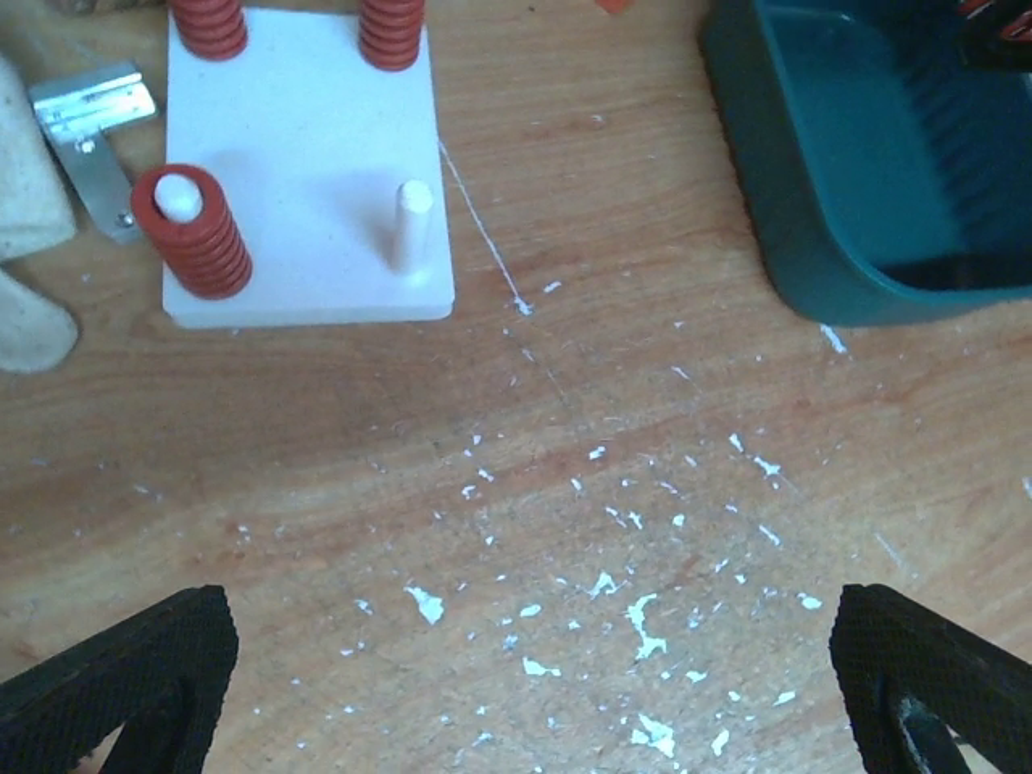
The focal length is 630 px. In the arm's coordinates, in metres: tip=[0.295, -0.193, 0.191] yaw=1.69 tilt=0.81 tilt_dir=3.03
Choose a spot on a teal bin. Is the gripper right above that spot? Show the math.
Teal bin: pixel (882, 152)
Spot straight below the gripper: (433, 616)
Gap right in the image ≈ 0.264 m
Gap up in the image ≈ 0.273 m
Image right, in the arm's axes = (cos(yaw), sin(yaw)) = (cos(1.69), sin(1.69)) = (-0.119, 0.993)
Image up, in the arm's axes = (-sin(yaw), cos(yaw)) = (-0.993, -0.119)
Move = gap right * image right + gap up * image up = 0.264 * (-0.119, 0.993) + 0.273 * (-0.993, -0.119) = (-0.303, 0.230) m
Goal = tip + move = (0.295, -0.193) + (-0.303, 0.230) = (-0.008, 0.037) m
Length of the move = sqrt((-0.303)^2 + 0.230^2) = 0.380 m
Lined up (within 0.02 m)? 0.380 >= 0.02, so no
